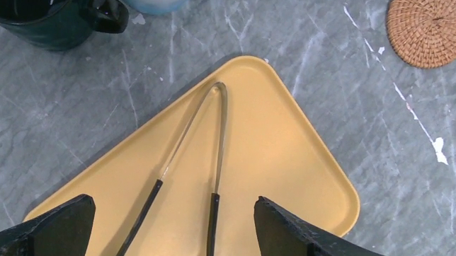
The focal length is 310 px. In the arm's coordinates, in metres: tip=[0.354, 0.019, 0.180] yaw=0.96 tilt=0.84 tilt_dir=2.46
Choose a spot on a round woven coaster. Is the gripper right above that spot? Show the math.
Round woven coaster: at (432, 18)
Going straight down, the gripper lands at: (168, 173)
Error right in the picture ≈ 0.281 m
Error up in the picture ≈ 0.166 m
Picture right, in the arm's axes = (cos(yaw), sin(yaw)) = (cos(0.96), sin(0.96)) = (0.574, 0.819)
Picture up, in the arm's axes = (-sin(yaw), cos(yaw)) = (-0.819, 0.574)
Move = error right × picture right + error up × picture up = 0.281 × (0.574, 0.819) + 0.166 × (-0.819, 0.574) = (0.025, 0.325) m
Goal = tip + move = (0.354, 0.019) + (0.025, 0.325) = (0.379, 0.344) m
Distance to move = √(0.025² + 0.325²) = 0.326 m
Lined up (within 0.02 m)? 0.326 ≥ 0.02, so no
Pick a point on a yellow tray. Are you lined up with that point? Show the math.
Yellow tray: at (280, 165)
Going straight down, the gripper lands at: (168, 173)
Error right in the picture ≈ 0.119 m
Error up in the picture ≈ 0.009 m
Picture right, in the arm's axes = (cos(yaw), sin(yaw)) = (cos(0.96), sin(0.96)) = (0.574, 0.819)
Picture up, in the arm's axes = (-sin(yaw), cos(yaw)) = (-0.819, 0.574)
Move = error right × picture right + error up × picture up = 0.119 × (0.574, 0.819) + 0.009 × (-0.819, 0.574) = (0.061, 0.103) m
Goal = tip + move = (0.354, 0.019) + (0.061, 0.103) = (0.415, 0.122) m
Distance to move = √(0.061² + 0.103²) = 0.120 m
Lined up (within 0.02 m)? 0.120 ≥ 0.02, so no
